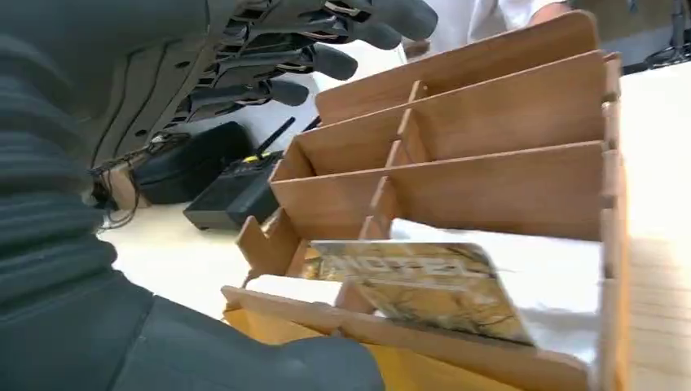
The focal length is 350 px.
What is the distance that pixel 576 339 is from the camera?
11.3cm

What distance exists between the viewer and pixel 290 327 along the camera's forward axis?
0.627 ft

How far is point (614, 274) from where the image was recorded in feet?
0.350

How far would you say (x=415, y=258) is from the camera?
9.5 centimetres

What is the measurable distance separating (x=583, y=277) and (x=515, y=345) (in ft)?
0.138

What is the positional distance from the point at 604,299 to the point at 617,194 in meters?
0.039

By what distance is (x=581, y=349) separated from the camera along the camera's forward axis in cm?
10.9

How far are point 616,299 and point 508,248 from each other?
2.10 inches

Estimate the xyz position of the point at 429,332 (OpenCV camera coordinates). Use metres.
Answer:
(0.027, 0.047, 0.127)

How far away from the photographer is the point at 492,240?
16.4cm

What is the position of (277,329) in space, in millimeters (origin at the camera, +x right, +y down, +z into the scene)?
(-44, 74, 202)

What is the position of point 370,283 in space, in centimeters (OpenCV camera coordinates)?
(0.5, 2.8, 11.9)

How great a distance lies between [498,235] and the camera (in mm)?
165

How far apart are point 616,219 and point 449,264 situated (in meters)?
0.069

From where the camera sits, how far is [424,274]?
0.327ft

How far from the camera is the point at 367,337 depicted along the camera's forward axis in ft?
0.498
